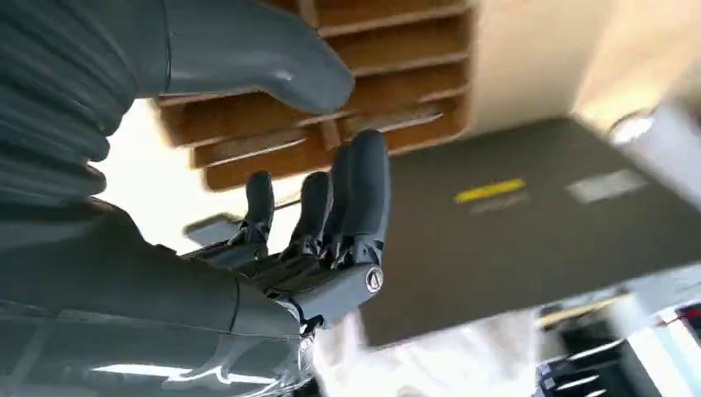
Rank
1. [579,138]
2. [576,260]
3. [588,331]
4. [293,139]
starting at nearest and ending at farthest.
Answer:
1. [293,139]
2. [576,260]
3. [579,138]
4. [588,331]

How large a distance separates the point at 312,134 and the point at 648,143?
0.554m

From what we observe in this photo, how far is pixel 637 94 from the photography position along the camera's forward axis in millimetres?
483

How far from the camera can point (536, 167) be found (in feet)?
1.351

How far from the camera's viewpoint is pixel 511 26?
330 mm

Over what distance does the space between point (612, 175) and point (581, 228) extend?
0.309ft

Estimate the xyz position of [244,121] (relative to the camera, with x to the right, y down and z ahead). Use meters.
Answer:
(-0.073, -0.054, 0.246)

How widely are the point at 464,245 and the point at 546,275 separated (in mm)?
74

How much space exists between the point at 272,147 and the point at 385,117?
75mm

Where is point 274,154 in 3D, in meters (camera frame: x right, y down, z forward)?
(-0.057, -0.035, 0.264)

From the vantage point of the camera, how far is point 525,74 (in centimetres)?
39.4

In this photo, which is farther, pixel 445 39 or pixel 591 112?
pixel 591 112

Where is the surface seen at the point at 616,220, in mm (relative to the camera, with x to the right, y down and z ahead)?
(254, 18, 339)

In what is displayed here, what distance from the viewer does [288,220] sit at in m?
0.577

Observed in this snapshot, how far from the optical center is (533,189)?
15.19 inches

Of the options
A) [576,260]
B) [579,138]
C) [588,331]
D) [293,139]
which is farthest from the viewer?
[588,331]

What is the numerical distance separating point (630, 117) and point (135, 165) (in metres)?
0.671

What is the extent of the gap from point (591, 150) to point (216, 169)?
0.415m

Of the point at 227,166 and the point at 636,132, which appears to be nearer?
the point at 227,166

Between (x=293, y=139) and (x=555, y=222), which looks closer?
(x=293, y=139)

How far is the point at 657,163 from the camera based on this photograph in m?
0.527

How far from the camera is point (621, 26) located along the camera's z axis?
0.363 metres

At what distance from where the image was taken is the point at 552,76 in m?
0.407
